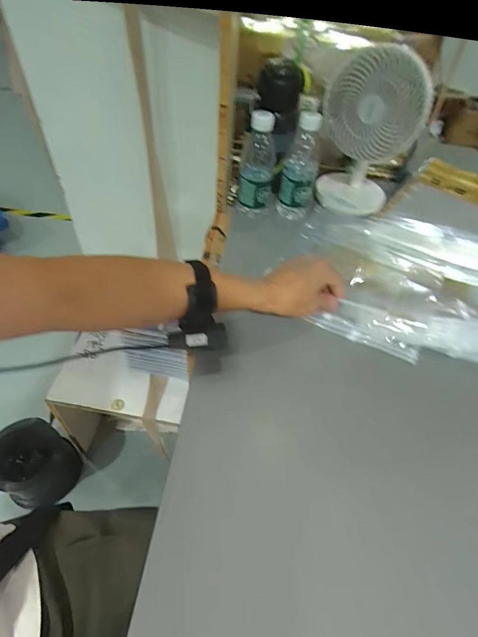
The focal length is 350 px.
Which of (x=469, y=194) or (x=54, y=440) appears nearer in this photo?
(x=469, y=194)

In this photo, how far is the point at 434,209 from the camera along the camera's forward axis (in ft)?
2.107

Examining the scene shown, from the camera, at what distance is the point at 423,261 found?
58.0 cm

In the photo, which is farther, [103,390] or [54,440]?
[54,440]

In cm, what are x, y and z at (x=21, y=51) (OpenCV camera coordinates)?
(-35.3, -43.2, 57.0)

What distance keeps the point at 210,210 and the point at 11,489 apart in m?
0.854

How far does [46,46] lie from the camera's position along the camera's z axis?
50.9cm

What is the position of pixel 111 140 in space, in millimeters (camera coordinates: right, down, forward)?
(-246, -345, 680)

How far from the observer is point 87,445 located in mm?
1063

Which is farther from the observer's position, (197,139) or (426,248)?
(197,139)

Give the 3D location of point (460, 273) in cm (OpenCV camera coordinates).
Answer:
(35.8, -7.3, 57.0)

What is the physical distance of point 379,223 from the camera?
0.627 meters

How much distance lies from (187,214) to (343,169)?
456mm

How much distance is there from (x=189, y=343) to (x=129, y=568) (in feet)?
0.864

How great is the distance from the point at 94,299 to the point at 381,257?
0.445 meters

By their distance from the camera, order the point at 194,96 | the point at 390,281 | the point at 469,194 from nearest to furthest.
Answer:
the point at 194,96
the point at 390,281
the point at 469,194

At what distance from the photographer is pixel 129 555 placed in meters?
0.411

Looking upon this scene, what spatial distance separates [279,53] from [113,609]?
853 mm

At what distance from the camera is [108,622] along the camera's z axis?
1.203 ft

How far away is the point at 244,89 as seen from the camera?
24.46 inches

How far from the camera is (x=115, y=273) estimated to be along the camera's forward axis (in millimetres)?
361

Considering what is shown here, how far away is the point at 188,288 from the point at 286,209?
1.103 feet

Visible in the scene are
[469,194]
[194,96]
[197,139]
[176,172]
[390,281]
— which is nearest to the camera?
[194,96]
